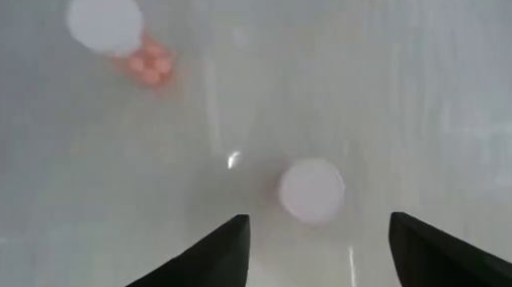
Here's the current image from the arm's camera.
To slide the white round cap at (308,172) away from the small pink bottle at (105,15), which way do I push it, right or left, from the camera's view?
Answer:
Right
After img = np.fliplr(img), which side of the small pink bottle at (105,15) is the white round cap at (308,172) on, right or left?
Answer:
Left
